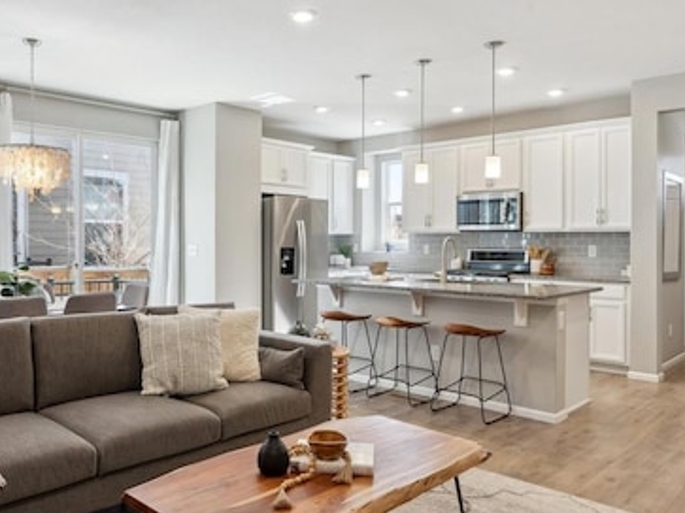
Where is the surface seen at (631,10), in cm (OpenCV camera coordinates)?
(175, -151, 393)

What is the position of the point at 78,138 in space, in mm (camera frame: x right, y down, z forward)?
(-2644, -1177, 5876)

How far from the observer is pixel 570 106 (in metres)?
6.76

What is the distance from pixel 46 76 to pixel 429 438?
175 inches

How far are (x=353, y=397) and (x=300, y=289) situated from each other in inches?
81.0

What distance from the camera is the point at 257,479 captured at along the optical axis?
213 cm

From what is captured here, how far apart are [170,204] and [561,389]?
4.17m

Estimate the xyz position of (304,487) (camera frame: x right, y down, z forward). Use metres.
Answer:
(-0.13, 0.77, 2.08)

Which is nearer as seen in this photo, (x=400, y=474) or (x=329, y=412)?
(x=400, y=474)

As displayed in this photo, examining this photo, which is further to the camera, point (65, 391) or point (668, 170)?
point (668, 170)

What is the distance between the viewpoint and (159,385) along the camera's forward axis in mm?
3118

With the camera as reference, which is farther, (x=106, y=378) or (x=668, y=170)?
(x=668, y=170)

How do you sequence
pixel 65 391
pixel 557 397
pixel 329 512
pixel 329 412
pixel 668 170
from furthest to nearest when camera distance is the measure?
pixel 668 170
pixel 557 397
pixel 329 412
pixel 65 391
pixel 329 512

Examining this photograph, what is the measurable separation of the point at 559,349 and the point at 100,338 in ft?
10.1

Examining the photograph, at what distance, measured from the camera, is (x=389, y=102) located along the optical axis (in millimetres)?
6457

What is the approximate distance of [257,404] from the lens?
314cm

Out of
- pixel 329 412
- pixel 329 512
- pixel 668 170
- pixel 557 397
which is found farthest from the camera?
pixel 668 170

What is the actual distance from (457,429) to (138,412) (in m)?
2.25

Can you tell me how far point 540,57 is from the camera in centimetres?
490

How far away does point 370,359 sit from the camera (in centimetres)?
547

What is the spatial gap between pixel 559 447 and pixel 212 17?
3422mm

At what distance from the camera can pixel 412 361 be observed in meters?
5.22

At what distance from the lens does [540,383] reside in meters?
4.54
